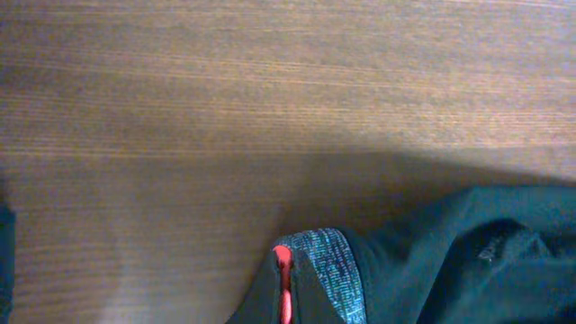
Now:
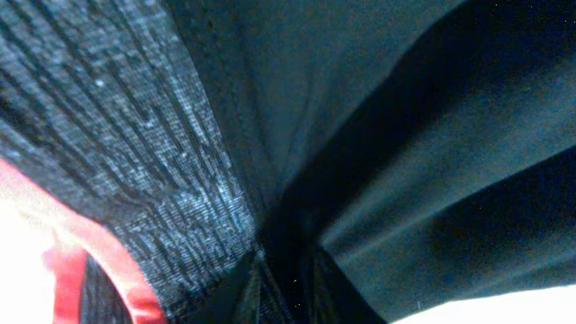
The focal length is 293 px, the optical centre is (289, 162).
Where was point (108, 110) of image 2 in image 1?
out of view
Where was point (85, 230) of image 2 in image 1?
out of view
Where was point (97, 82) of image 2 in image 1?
out of view
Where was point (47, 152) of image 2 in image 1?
out of view
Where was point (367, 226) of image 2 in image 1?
out of view
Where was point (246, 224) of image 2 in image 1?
out of view
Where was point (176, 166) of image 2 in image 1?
out of view
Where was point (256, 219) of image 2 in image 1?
out of view
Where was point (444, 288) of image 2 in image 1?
out of view
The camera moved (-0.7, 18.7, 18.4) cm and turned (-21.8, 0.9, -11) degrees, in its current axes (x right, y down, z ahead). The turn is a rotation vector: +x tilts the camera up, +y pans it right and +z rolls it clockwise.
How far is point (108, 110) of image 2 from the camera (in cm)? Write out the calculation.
Same point in image 1: out of view, so can't triangulate
Estimated depth ~ 6.6 cm
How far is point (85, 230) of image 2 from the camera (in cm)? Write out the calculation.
Same point in image 1: out of view, so can't triangulate
Estimated depth ~ 7.6 cm
